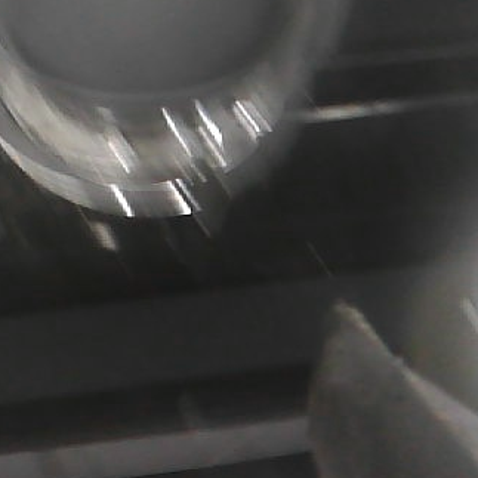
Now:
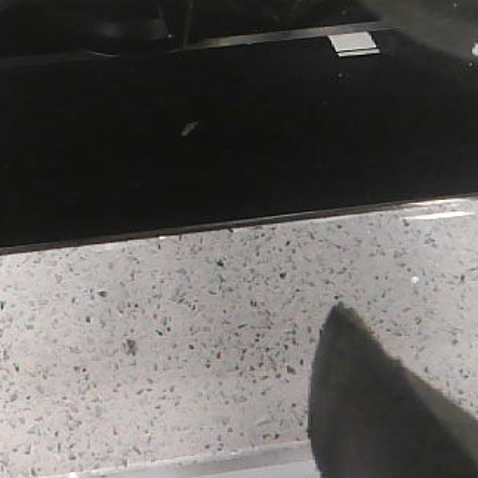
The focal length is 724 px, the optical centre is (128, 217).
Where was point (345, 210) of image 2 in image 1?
out of view
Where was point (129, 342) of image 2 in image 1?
out of view
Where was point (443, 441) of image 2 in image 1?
on the gripper
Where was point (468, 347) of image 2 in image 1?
out of view
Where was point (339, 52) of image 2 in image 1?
hidden
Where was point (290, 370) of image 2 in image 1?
out of view
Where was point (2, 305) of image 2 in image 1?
out of view
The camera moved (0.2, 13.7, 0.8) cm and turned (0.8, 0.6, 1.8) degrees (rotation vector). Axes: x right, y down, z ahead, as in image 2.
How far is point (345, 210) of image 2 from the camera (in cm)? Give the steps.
Match in image 1: out of view, so can't triangulate
Depth ≈ 29.5 cm
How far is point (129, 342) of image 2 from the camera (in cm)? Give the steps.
Match in image 1: out of view, so can't triangulate
Depth ≈ 27.0 cm
